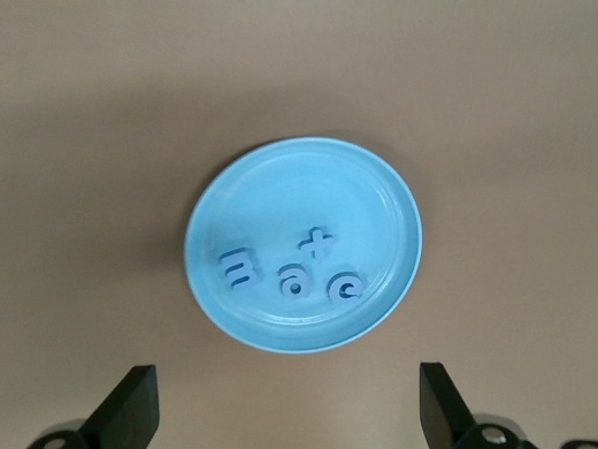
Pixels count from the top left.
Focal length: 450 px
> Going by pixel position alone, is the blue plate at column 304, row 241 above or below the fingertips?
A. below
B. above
B
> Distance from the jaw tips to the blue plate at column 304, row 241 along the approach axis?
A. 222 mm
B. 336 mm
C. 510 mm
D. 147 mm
A
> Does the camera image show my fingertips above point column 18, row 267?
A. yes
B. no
B
